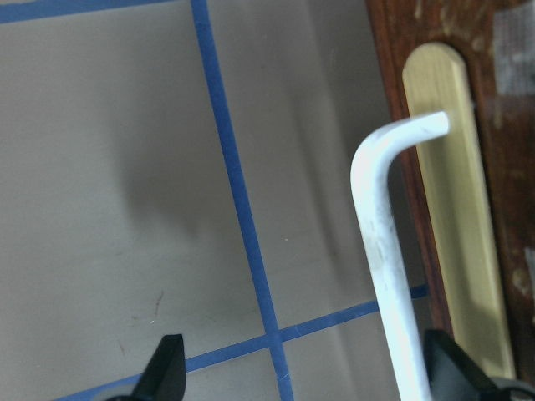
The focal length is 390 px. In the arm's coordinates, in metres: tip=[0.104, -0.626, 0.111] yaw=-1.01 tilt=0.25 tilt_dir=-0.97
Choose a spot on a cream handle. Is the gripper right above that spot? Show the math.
Cream handle: pixel (380, 235)
Spot straight below the gripper: (248, 268)
Error right in the image ≈ 0.028 m
Error up in the image ≈ 0.045 m
Image right, in the arm's axes = (cos(yaw), sin(yaw)) = (cos(-1.01), sin(-1.01)) = (0.532, -0.847)
Image up, in the arm's axes = (-sin(yaw), cos(yaw)) = (0.847, 0.532)
Move = error right × image right + error up × image up = 0.028 × (0.532, -0.847) + 0.045 × (0.847, 0.532) = (0.053, 0.000) m
New position = tip + move = (0.104, -0.626) + (0.053, 0.000) = (0.157, -0.626) m
Length of the move = √(0.053² + 0.000²) = 0.053 m
Lined up (within 0.02 m)? 0.053 ≥ 0.02, so no
